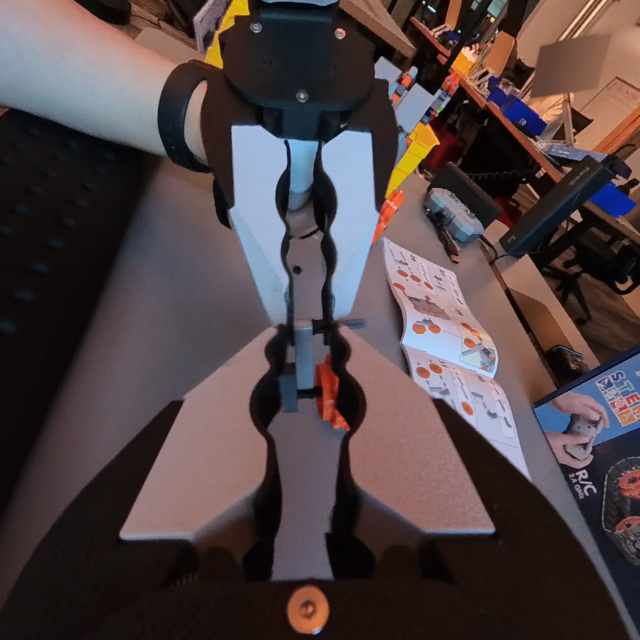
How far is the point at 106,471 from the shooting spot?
0.07 m

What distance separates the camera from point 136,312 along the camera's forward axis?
0.766ft

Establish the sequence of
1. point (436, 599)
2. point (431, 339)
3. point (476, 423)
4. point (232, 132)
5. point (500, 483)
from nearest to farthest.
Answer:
1. point (436, 599)
2. point (500, 483)
3. point (232, 132)
4. point (476, 423)
5. point (431, 339)

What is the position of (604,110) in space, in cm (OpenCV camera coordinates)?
(393.9, -284.4, 539.3)

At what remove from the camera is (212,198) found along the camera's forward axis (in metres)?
0.36

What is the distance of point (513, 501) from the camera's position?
6.6 cm

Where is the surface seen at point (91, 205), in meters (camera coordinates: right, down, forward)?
(-0.151, -0.074, 0.247)

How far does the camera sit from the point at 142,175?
0.32 meters

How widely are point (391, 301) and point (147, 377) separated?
0.26 meters

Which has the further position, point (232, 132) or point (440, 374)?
point (440, 374)

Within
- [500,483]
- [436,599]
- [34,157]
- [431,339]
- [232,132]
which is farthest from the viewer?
[431,339]

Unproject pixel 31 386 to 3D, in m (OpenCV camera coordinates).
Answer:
(-0.131, 0.031, 0.160)

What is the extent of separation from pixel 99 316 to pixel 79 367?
0.125 feet

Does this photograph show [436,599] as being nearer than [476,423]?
Yes

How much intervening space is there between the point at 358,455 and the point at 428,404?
0.087 ft

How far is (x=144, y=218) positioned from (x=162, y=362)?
13.5 centimetres

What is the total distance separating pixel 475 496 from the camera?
67mm

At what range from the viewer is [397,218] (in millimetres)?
552

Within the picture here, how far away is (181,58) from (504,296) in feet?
1.89

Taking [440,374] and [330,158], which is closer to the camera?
[330,158]

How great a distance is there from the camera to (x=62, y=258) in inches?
8.24

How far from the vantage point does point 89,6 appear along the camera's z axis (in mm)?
2181

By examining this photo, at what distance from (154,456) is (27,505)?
123 millimetres
